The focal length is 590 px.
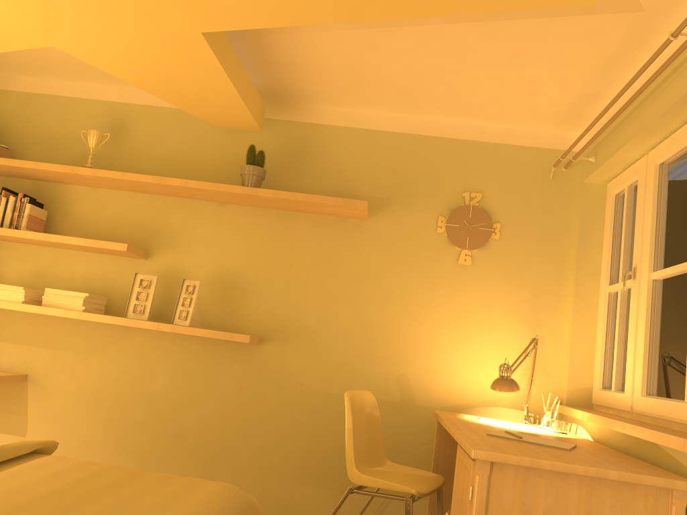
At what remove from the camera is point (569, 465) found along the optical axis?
5.94ft

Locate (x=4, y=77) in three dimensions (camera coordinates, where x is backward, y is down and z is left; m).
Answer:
(-3.81, -1.15, 2.17)

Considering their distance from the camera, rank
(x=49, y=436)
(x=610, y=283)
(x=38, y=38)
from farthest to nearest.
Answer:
(x=49, y=436), (x=610, y=283), (x=38, y=38)

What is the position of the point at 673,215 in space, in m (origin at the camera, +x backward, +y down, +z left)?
(-2.57, -0.18, -1.43)

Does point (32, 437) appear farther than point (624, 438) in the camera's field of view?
Yes

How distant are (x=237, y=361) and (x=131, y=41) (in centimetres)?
177

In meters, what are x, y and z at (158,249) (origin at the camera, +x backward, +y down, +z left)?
(-3.56, -0.05, 1.11)

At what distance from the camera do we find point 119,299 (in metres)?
3.52

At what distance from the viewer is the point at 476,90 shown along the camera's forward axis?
3135mm

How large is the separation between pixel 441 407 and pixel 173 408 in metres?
1.52

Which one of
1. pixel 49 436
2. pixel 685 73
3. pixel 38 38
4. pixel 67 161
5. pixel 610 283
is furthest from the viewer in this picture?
pixel 67 161

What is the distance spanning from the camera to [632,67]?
2.70 m

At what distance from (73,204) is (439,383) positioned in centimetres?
244

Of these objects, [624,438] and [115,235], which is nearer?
[624,438]

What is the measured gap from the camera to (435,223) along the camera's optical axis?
11.4 ft

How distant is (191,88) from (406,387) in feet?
6.45

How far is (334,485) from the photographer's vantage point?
10.7ft

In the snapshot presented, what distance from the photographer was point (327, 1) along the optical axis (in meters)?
2.09

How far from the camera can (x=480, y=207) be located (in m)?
3.46

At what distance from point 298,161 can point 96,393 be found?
1798 mm

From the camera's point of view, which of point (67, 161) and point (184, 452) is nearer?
point (184, 452)

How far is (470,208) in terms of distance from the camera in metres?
3.46

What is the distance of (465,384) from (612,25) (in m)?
1.93
